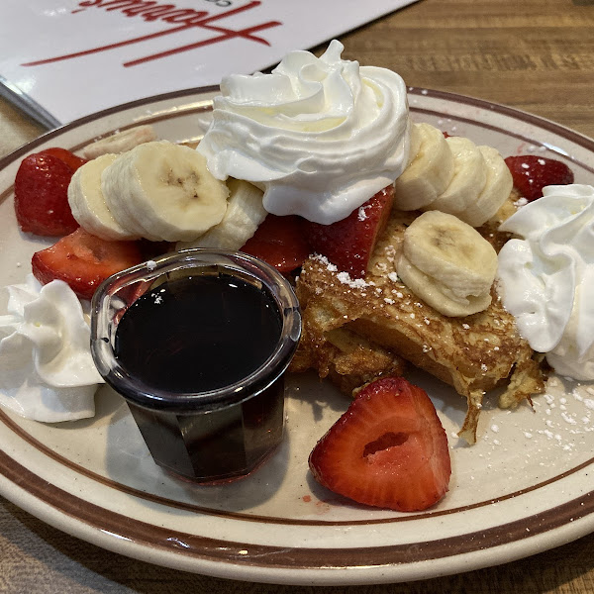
Can the hand, opened 0.8 in, get around the banana slice seen at (163, 192)? no
Range to the banana slice seen at (163, 192)? Give it in inches. about 11.4 in
Is the sliced strawberry seen at (386, 449) more than 0.69 in wide, edge to edge? yes
how wide the small whipped cream rosette seen at (312, 133) is? Give it in inches. about 2.7 in
Would a 2 in slot accommodate the french toast seen at (410, 329) widthwise? no
Actual length of the dark maple syrup seen at (203, 362), please. Give it in inches. about 2.4 in
